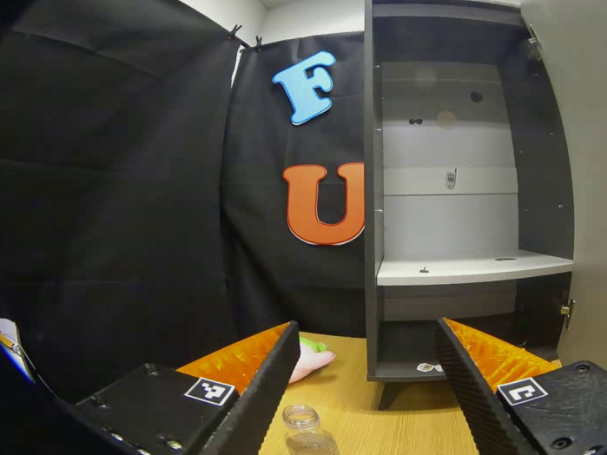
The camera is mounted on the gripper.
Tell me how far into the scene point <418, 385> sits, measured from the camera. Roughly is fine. 0.46 meters.
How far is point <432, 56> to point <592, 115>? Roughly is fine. 0.49 meters.
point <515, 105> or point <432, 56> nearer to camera Point <515, 105>.
